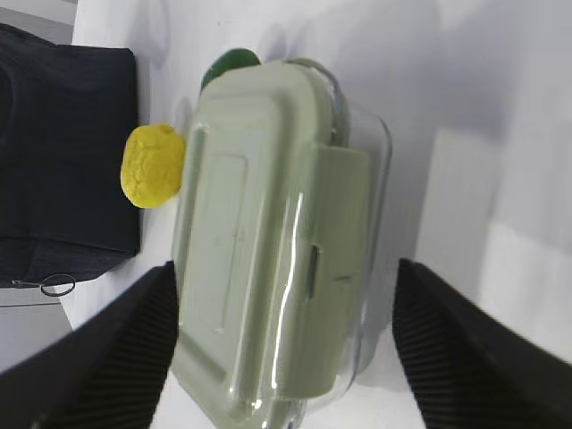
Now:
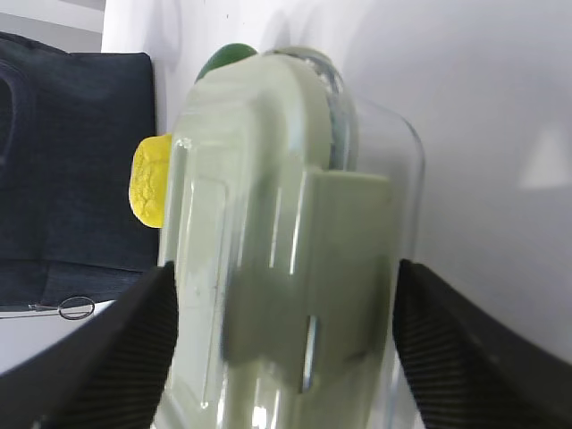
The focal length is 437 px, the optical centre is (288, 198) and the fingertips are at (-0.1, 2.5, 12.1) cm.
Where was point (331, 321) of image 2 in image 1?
[330, 251]
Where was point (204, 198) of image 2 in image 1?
[223, 170]
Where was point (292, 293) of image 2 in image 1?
[304, 230]
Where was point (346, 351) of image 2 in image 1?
[338, 273]
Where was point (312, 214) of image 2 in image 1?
[319, 175]
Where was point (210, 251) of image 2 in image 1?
[229, 209]
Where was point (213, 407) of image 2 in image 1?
[232, 329]
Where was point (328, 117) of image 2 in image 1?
[330, 110]
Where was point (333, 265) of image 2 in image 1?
[333, 212]
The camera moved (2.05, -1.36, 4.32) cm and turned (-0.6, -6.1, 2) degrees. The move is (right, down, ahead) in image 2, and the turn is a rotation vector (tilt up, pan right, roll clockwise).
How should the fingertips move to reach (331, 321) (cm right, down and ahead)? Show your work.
Match in image 1: (330, 251)
Lens distortion: small
Corrected for the turn = (330, 251) rotated by (0.6, 6.1, -2) degrees = (379, 245)
Shift in y = 245 - 321 = -76 px
Pixels from centre = 245 - 198 = 47 px
Depth = (focal length × move down - pixels from centre × move ahead) / shift = (437 × (-1.36) - 47 × 4.32) / (-76) = (-594.32 - 203.04) / (-76) = -797.36 / (-76) = 10.5 cm
Right of the camera = (x - centre x) × depth / focal length = (331 - 288) × 10.5 / 437 = 1.0 cm
Down from the camera = (y - centre y) × depth / focal length = (321 - 198) × 10.5 / 437 = 3.0 cm
From the fingertips = (right, down, depth) - fingertips = (1.0, 3.0, 10.5) - (-0.1, 2.5, 12.1) = (1.1, 0.5, -1.6) cm
Between the fingers? yes
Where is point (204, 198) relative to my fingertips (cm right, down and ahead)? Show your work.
Match in image 1: (223, 170)
Lens distortion: small
Corrected for the turn = (223, 170) rotated by (0.6, 6.1, -2) degrees = (269, 167)
Shift in x = 269 - 204 = 65 px
Pixels from centre = 269 - 288 = -19 px
Depth = (focal length × move right - pixels from centre × move ahead) / shift = (437 × 2.05 - (-19) × 4.32) / 65 = (895.85 - (-82.08)) / 65 = 977.93 / 65 = 15.0 cm
Right of the camera = (x - centre x) × depth / focal length = (204 - 288) × 15.0 / 437 = -2.9 cm
Down from the camera = (y - centre y) × depth / focal length = (198 - 198) × 15.0 / 437 = 0.0 cm
From the fingertips = (right, down, depth) - fingertips = (-2.9, 0.0, 15.0) - (-0.1, 2.5, 12.1) = (-2.8, -2.5, 2.9) cm
Between the fingers? no
